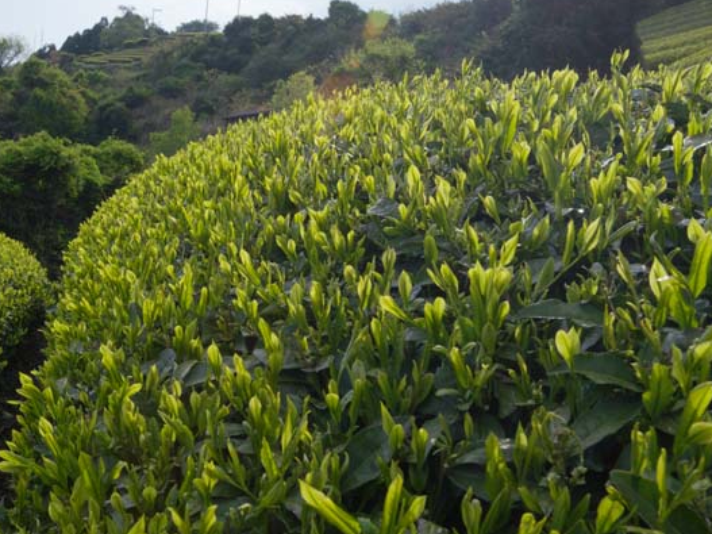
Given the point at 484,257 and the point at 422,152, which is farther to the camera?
the point at 422,152

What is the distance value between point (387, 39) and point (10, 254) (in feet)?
104

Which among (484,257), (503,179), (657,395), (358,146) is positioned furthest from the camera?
(358,146)

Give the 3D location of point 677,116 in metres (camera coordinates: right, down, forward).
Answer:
(1.52, -0.73, 3.55)

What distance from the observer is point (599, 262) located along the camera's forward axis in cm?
224

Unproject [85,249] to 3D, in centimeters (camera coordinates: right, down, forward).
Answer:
(-194, -13, 467)

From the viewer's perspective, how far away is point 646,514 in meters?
1.39

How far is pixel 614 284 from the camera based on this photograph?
213cm

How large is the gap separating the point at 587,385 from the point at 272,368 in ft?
2.79

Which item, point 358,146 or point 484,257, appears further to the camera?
point 358,146

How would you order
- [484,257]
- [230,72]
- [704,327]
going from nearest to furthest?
[704,327] < [484,257] < [230,72]

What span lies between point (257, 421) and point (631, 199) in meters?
1.55

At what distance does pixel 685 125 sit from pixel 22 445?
3213 mm

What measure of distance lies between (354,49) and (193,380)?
3772 cm

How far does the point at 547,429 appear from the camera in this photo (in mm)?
1576

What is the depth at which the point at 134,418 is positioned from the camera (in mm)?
1940

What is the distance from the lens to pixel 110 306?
2990 millimetres

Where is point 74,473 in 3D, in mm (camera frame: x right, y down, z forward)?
(-842, 619, 1952)

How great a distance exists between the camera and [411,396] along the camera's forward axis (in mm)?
1877

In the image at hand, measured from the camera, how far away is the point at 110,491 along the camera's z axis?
188 centimetres

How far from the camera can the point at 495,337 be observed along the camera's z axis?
1932 mm

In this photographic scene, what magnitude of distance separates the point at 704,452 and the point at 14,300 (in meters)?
5.81

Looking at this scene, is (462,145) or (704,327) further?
(462,145)
